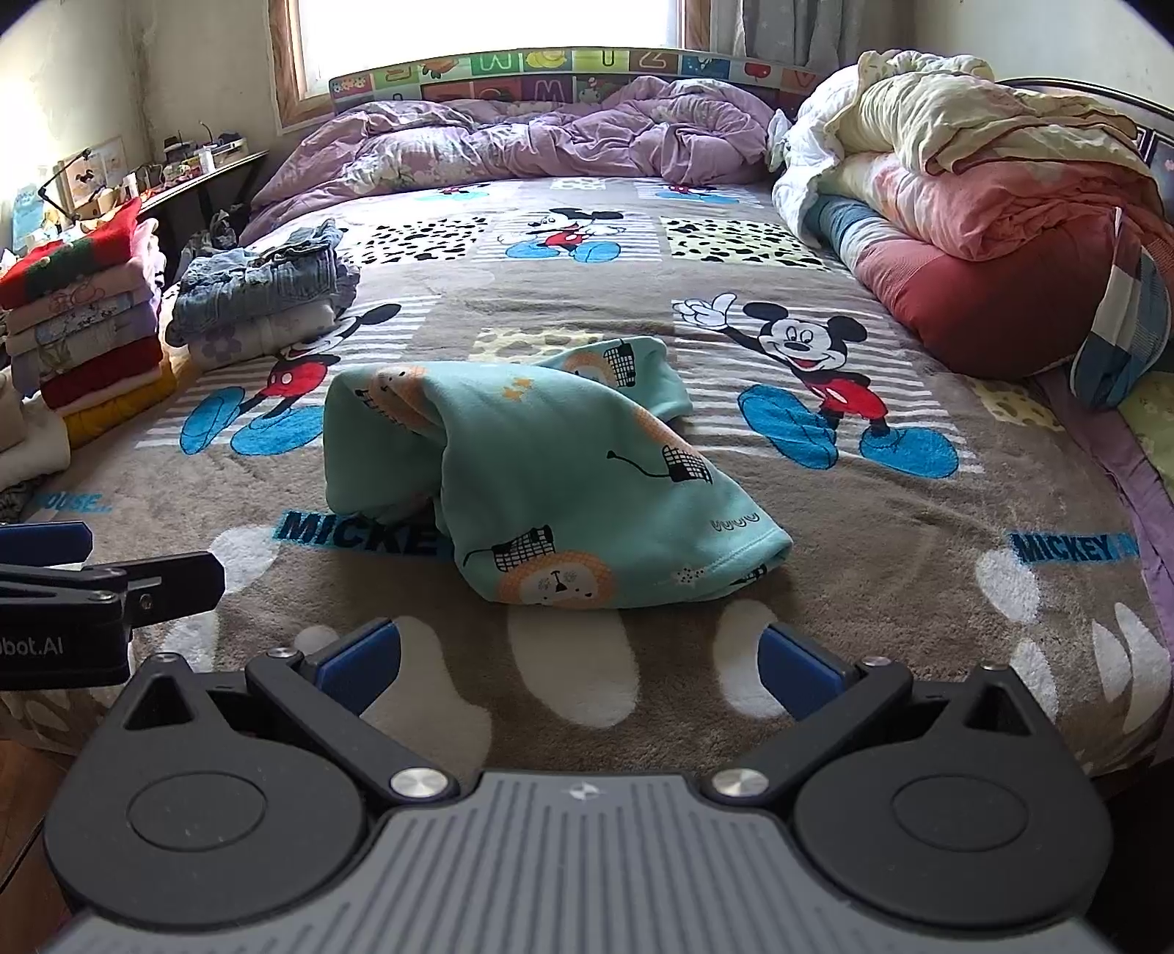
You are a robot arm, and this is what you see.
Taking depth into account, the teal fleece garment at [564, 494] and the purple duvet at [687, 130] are 54.1 inches apart.
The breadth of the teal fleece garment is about 5.7 inches.
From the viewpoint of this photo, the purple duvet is 48.3 inches away.
